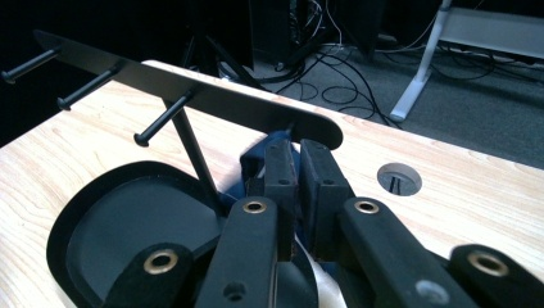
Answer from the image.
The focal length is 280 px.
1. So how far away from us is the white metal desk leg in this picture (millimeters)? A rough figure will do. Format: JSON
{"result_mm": 1383}
